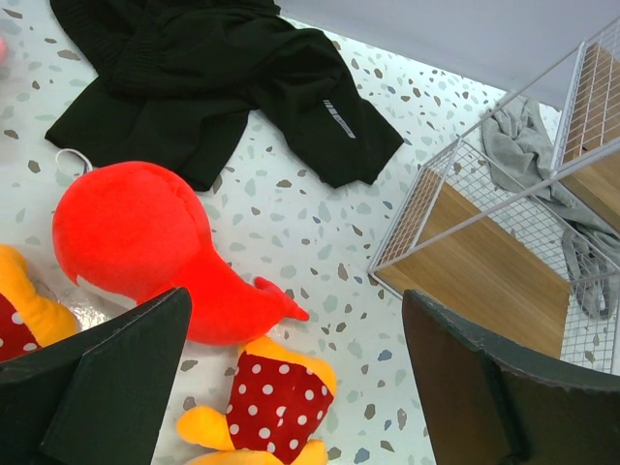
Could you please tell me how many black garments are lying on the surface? There appears to be one black garment.
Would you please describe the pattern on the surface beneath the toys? It is pale with scattered grey and brownish speckles, rather like terrazzo.
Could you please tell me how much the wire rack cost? Sorry, I can't tell its price from a photo.
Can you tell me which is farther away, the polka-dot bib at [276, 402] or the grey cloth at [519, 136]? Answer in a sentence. I think the grey cloth.
